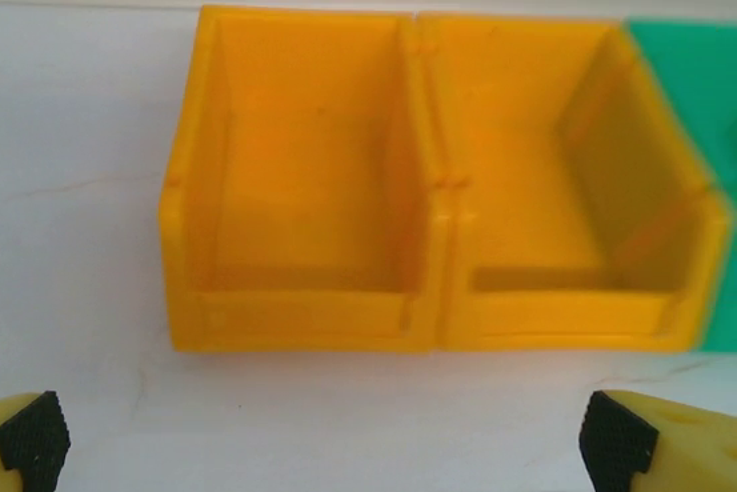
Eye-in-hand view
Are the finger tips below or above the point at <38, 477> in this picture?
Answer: Above.
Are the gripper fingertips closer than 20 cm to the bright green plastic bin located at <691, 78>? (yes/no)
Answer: No.
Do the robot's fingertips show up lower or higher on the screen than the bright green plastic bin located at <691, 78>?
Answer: Lower.
